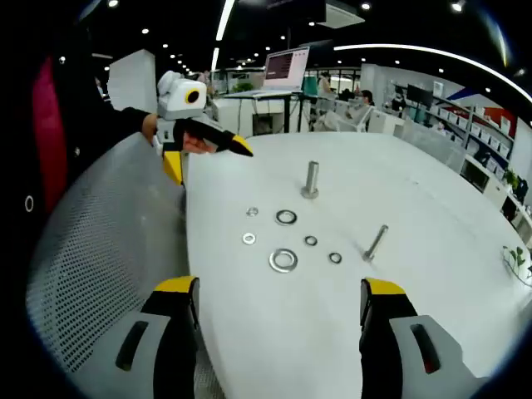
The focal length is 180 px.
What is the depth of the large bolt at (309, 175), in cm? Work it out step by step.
Physical size ≈ 6.8 cm
Opposite edges: (309, 199), (310, 161)
Size in the image = sqrt((310 - 309)^2 + (199 - 161)^2) = 38 px
Distance = focal length * physical size / size in the image = 180 * 6.8 / 38 = 32.2 cm
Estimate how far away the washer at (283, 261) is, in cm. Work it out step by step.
Physical size ≈ 3.5 cm
Opposite edges: (269, 261), (297, 261)
Size in the image = 297 - 269 = 28 px
Distance = focal length * physical size / size in the image = 180 * 3.5 / 28 = 22.5 cm
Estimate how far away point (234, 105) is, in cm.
188.4
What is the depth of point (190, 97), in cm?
21.2
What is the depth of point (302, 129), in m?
2.26
